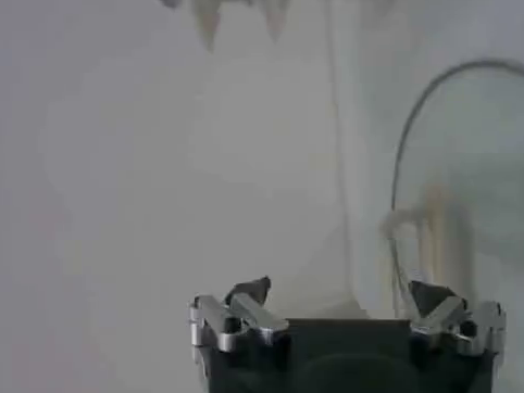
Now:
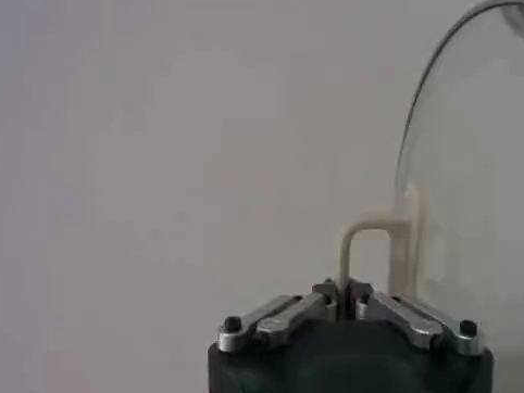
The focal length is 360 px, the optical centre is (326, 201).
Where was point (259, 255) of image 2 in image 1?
[47, 259]
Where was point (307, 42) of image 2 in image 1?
[63, 38]
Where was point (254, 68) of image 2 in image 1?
[7, 64]
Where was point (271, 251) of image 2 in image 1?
[60, 252]
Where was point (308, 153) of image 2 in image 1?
[83, 146]
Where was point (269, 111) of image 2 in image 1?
[32, 107]
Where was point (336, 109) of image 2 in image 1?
[105, 100]
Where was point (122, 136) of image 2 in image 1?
out of view
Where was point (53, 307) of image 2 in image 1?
out of view
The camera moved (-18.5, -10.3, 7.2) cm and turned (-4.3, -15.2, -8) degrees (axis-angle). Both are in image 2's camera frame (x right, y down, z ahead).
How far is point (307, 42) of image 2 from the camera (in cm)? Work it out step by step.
Match in image 1: (63, 38)
Lens distortion: small
Corrected for the turn = (63, 38) rotated by (4.3, 15.2, 8) degrees = (204, 3)
Parallax in x = 204 - 307 = -103 px
Pixels from centre = 204 - 326 = -122 px
Depth = (focal length · move right - pixels from centre · move ahead) / parallax = (360 · (-18.5) - (-122) · 7.2) / (-103) = (-6660 - (-878.4)) / (-103) = -5781.6 / (-103) = 56.1 cm
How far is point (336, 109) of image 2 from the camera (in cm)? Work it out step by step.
Match in image 1: (105, 100)
Lens distortion: small
Corrected for the turn = (105, 100) rotated by (4.3, 15.2, 8) degrees = (232, 62)
Parallax in x = 232 - 336 = -104 px
Pixels from centre = 232 - 326 = -94 px
Depth = (focal length · move right - pixels from centre · move ahead) / parallax = (360 · (-18.5) - (-94) · 7.2) / (-104) = (-6660 - (-676.8)) / (-104) = -5983.2 / (-104) = 57.5 cm
